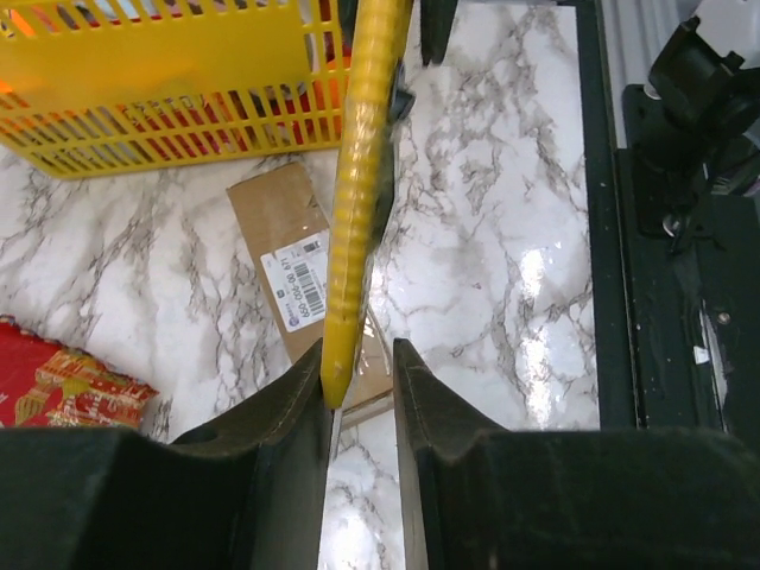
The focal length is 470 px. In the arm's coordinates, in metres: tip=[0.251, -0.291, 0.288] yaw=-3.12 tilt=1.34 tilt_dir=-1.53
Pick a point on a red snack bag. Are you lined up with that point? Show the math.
Red snack bag: pixel (54, 385)
Going straight down, the gripper lands at: (363, 349)
Error right in the picture ≈ -0.284 m
Error up in the picture ≈ 0.051 m, ignoring height (the point only appears below the landing spot because of the viewpoint)
Picture right, in the arm's axes = (cos(yaw), sin(yaw)) = (cos(-3.12), sin(-3.12)) = (-1.000, -0.022)
Picture up, in the arm's axes = (-sin(yaw), cos(yaw)) = (0.022, -1.000)
Move = error right × picture right + error up × picture up = -0.284 × (-1.000, -0.022) + 0.051 × (0.022, -1.000) = (0.285, -0.045) m
Goal = tip + move = (0.251, -0.291) + (0.285, -0.045) = (0.536, -0.336) m
Length of the move = √(0.285² + (-0.045)²) = 0.289 m
Lined up (within 0.02 m)? 0.289 ≥ 0.02, so no
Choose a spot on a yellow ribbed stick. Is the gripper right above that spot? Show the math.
Yellow ribbed stick: pixel (375, 54)
Going straight down, the gripper lands at: (363, 349)
Error right in the picture ≈ 0.011 m
Error up in the picture ≈ 0.038 m
Picture right, in the arm's axes = (cos(yaw), sin(yaw)) = (cos(-3.12), sin(-3.12)) = (-1.000, -0.022)
Picture up, in the arm's axes = (-sin(yaw), cos(yaw)) = (0.022, -1.000)
Move = error right × picture right + error up × picture up = 0.011 × (-1.000, -0.022) + 0.038 × (0.022, -1.000) = (-0.010, -0.038) m
Goal = tip + move = (0.251, -0.291) + (-0.010, -0.038) = (0.241, -0.329) m
Length of the move = √((-0.010)² + (-0.038)²) = 0.039 m
Lined up (within 0.02 m)? 0.039 ≥ 0.02, so no
